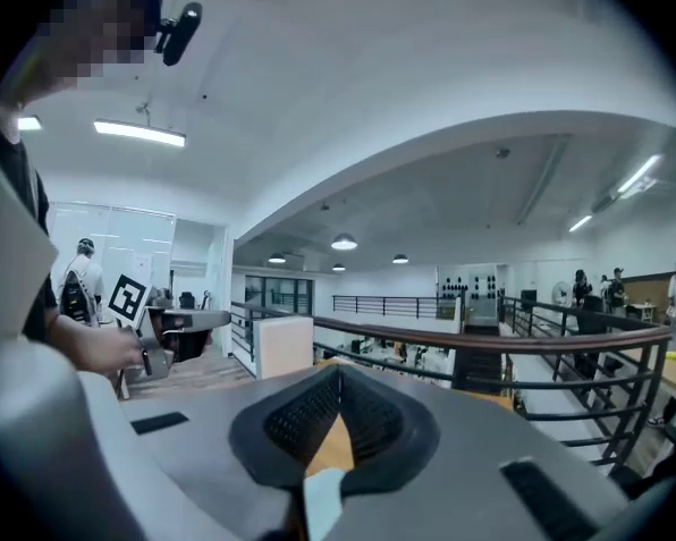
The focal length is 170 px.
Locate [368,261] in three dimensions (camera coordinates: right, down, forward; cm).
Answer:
(110.2, -33.5, 622.8)

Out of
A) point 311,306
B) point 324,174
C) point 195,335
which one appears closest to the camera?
point 195,335

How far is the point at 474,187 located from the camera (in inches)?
105.92

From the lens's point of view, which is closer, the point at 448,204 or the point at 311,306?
the point at 448,204

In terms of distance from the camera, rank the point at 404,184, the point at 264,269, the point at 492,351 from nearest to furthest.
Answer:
the point at 492,351, the point at 404,184, the point at 264,269

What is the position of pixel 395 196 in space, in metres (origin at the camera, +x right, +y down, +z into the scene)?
(1.230, -1.609, 3.464)

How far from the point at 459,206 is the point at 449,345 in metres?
4.04

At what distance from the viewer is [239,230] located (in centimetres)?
269.7

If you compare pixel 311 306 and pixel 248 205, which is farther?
pixel 311 306

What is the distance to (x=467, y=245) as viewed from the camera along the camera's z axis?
424.7cm

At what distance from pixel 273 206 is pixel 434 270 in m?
5.06

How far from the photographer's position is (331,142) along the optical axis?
133.0cm

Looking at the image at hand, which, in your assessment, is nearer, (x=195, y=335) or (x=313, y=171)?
(x=195, y=335)

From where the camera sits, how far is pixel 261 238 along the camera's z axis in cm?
501.9

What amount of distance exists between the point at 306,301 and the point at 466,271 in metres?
6.00

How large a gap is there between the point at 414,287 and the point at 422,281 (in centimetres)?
33.5

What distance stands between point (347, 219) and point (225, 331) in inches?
152.75

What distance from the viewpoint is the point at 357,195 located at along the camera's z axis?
138.18 inches

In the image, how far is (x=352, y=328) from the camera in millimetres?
1105

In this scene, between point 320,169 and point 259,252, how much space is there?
4.29 m

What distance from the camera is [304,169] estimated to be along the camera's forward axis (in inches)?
61.09

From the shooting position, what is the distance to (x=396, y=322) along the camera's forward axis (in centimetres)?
574.7

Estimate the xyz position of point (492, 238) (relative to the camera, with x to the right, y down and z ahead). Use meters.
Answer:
(4.303, -0.939, 3.764)
